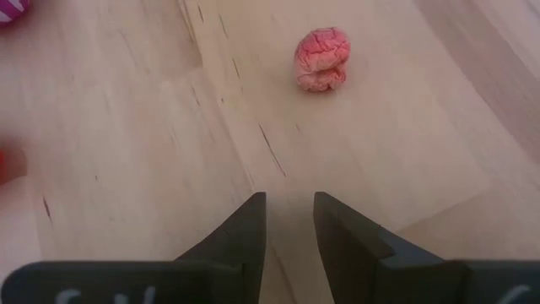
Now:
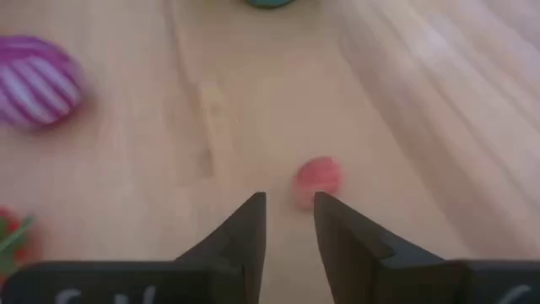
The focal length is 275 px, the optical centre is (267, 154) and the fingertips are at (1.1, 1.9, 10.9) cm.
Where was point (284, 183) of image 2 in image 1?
[284, 60]
